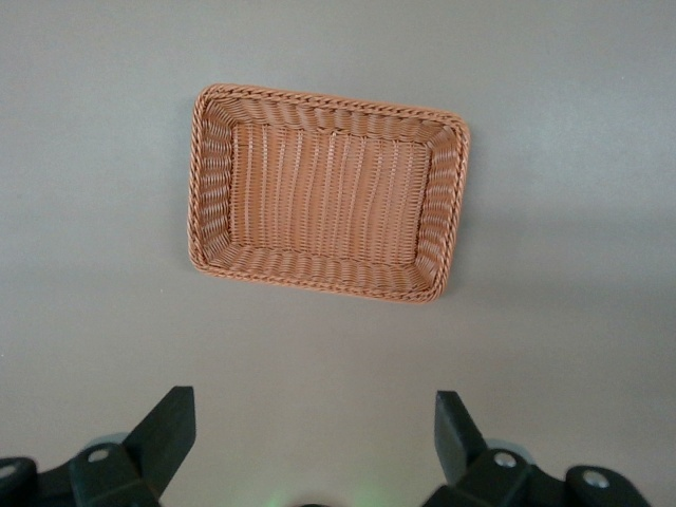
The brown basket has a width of 240mm.
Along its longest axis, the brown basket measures 342mm.
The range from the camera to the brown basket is 572mm.
